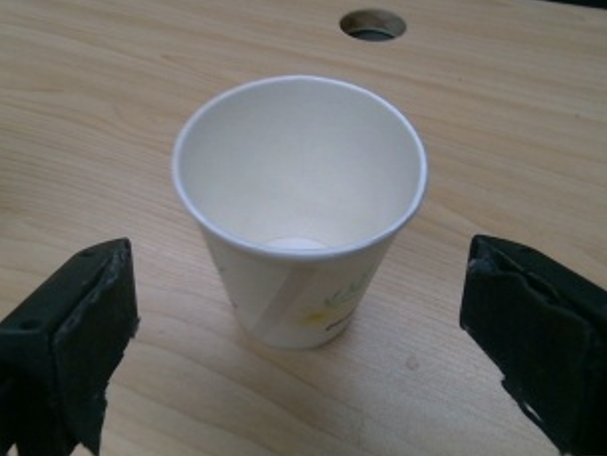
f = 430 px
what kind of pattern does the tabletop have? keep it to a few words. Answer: light wood grain
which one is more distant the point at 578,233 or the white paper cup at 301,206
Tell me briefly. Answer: Probably the point at 578,233.
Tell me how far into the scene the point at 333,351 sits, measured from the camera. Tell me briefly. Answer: Depth: 171 mm.
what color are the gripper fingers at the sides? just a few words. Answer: black or very dark
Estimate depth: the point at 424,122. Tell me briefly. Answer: Roughly 259 mm.
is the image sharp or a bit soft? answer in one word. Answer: soft
